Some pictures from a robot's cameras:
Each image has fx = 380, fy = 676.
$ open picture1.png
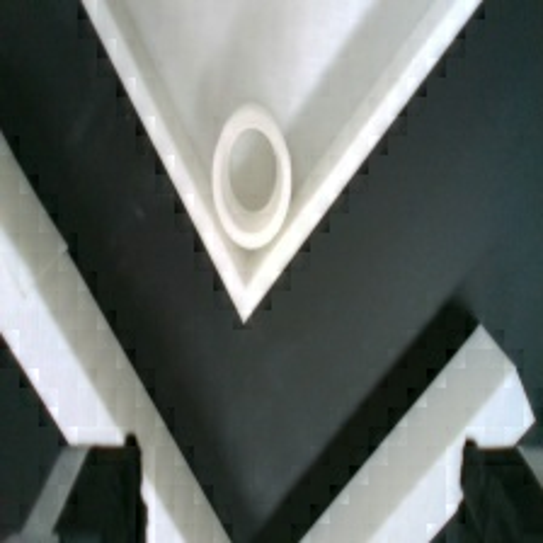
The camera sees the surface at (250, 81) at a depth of 18.0 centimetres.
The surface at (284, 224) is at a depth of 17.7 centimetres.
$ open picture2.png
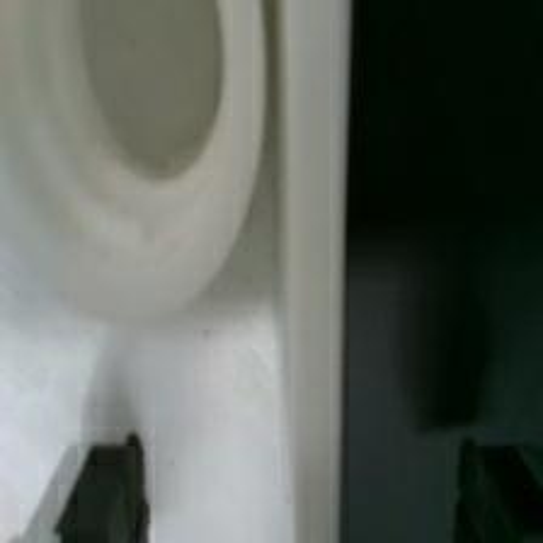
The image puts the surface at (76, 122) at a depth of 7.6 centimetres.
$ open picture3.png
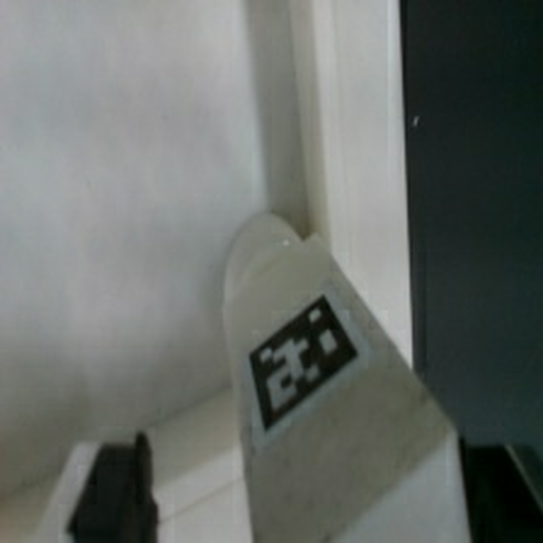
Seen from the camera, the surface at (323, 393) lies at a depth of 7.3 centimetres.
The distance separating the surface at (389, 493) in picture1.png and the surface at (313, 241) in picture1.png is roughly 8.1 centimetres.
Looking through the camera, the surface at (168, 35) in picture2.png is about 7.7 centimetres away.
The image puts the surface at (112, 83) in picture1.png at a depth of 17.8 centimetres.
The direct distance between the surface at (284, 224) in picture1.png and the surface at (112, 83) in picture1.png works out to 8.8 centimetres.
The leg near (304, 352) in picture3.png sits 8.2 centimetres from the camera.
